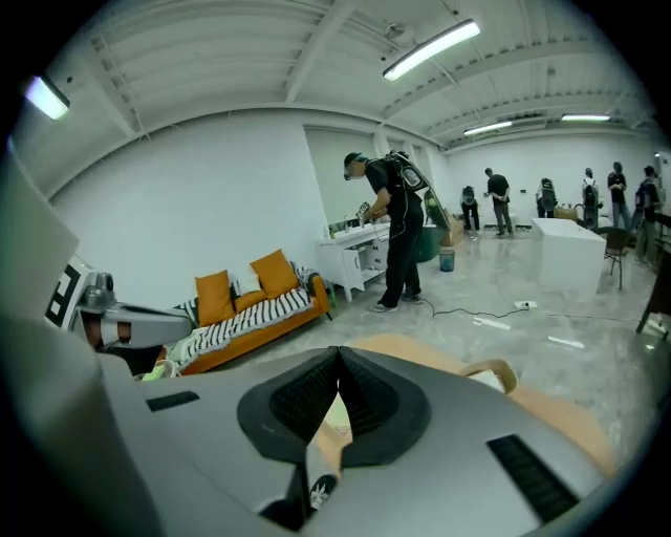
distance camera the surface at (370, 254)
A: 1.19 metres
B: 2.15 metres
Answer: B: 2.15 metres
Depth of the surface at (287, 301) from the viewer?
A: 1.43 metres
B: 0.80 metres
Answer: A: 1.43 metres
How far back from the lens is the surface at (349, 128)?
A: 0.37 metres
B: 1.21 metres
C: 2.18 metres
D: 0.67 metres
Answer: C: 2.18 metres
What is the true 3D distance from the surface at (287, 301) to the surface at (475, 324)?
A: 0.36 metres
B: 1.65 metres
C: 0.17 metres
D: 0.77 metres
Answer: B: 1.65 metres
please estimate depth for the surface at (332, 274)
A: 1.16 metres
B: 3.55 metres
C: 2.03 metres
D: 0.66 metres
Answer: C: 2.03 metres
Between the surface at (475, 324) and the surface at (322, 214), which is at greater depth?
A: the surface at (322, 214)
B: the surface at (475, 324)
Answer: A: the surface at (322, 214)
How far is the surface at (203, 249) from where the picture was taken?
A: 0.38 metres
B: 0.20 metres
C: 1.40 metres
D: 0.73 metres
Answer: C: 1.40 metres
